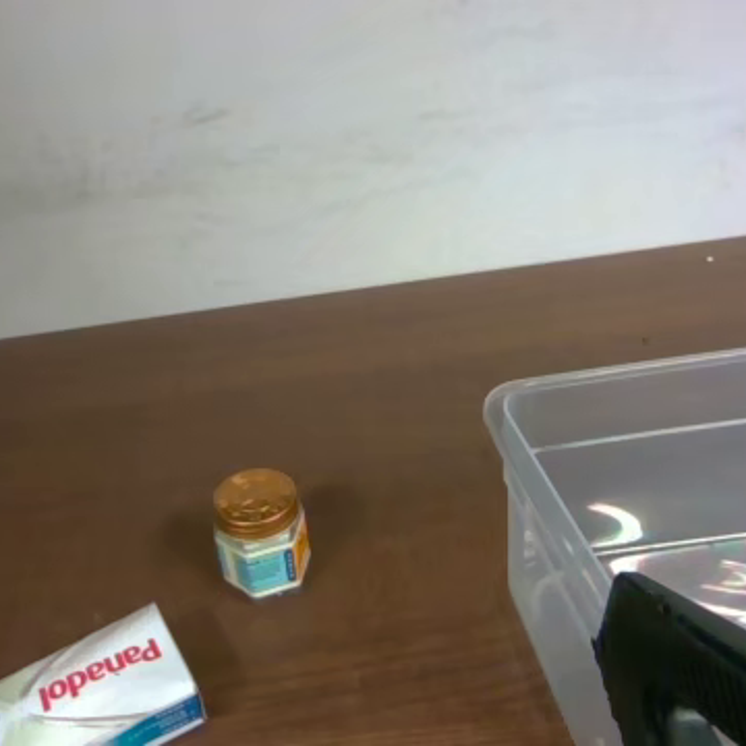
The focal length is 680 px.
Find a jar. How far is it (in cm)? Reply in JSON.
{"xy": [262, 533], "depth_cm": 30.5}
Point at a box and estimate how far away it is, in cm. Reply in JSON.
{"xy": [83, 691], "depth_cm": 25.9}
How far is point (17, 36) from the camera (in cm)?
53.4
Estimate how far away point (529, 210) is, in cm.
61.4
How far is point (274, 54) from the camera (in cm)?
54.7
